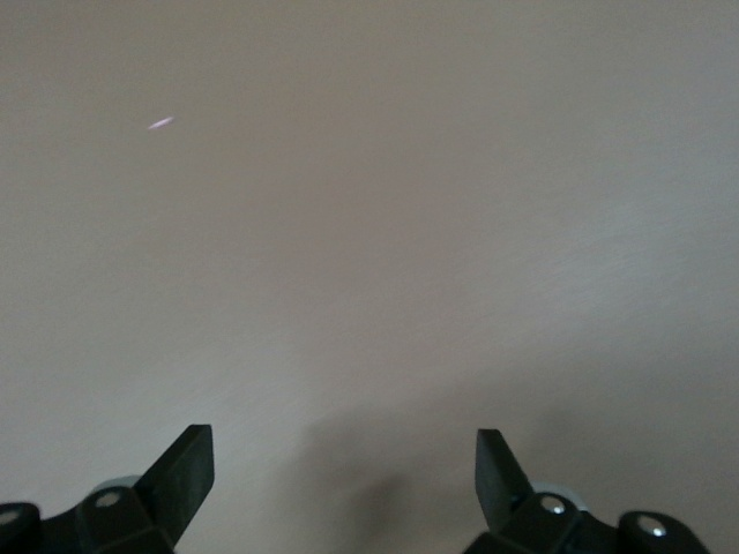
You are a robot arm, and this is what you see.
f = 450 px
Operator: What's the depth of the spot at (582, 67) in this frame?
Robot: ~10.4 inches
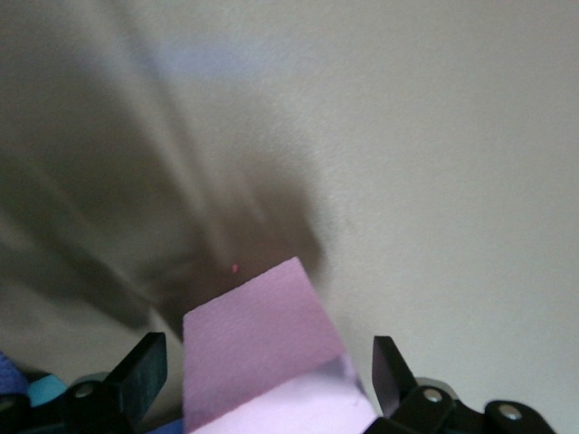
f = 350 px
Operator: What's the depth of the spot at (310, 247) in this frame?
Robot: ~6.4 inches
